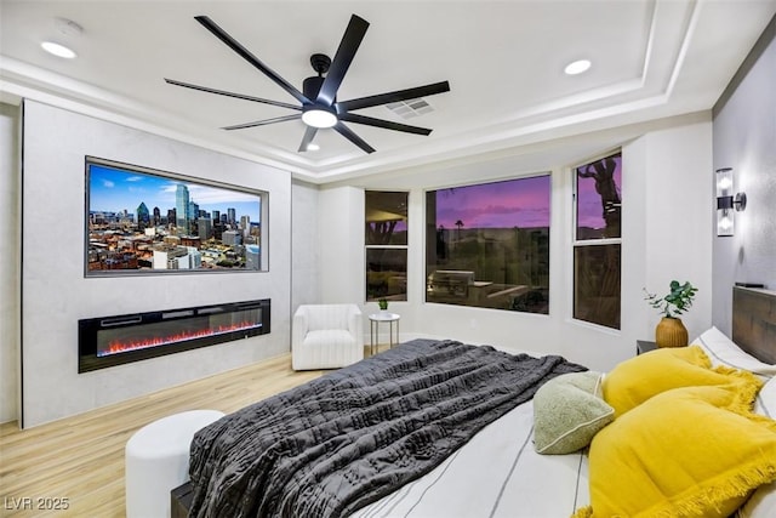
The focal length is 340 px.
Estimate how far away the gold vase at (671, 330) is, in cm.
258.6
